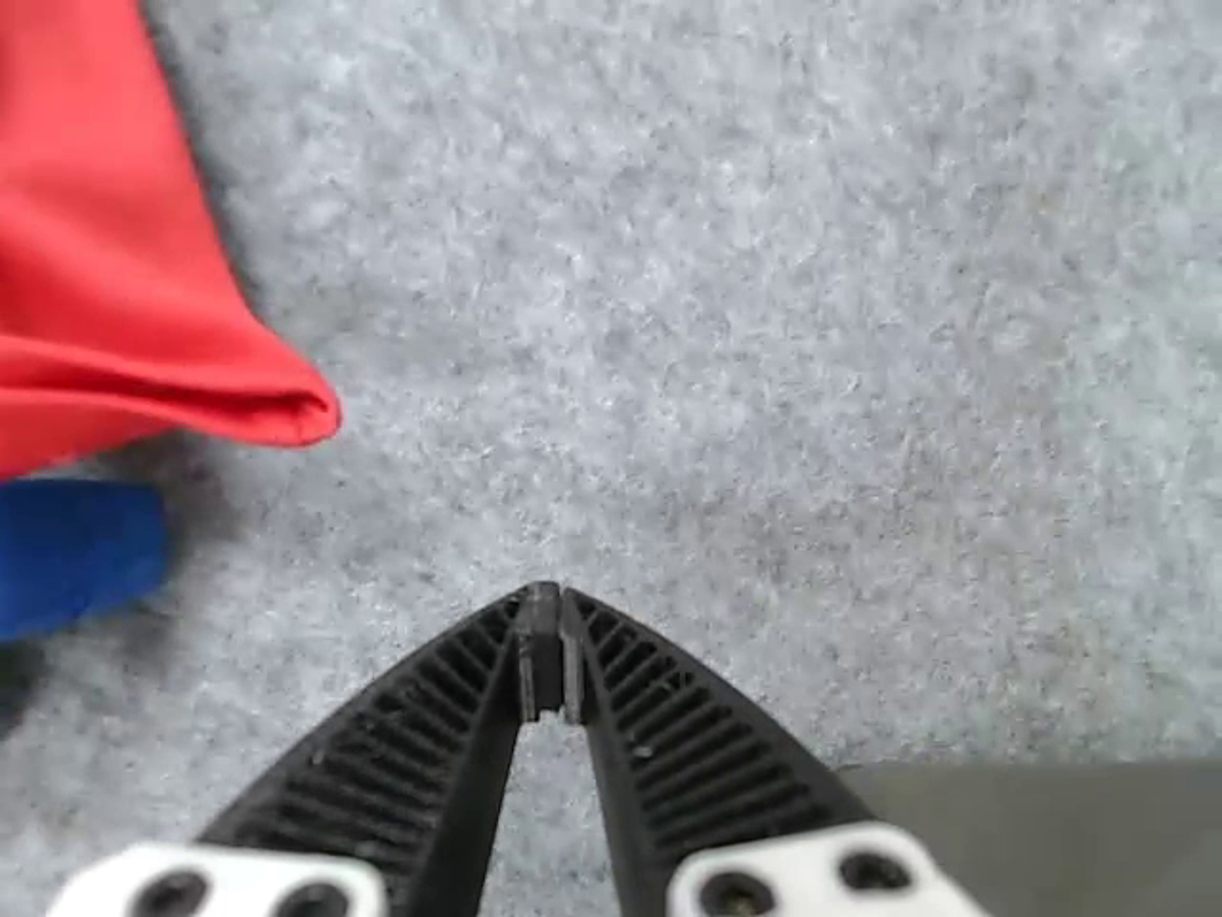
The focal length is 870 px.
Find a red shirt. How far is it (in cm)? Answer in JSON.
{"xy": [115, 287], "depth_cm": 13.9}
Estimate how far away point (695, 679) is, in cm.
10.2
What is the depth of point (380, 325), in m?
0.151
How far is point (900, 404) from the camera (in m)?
0.165
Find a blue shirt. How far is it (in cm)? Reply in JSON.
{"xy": [67, 556], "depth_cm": 12.3}
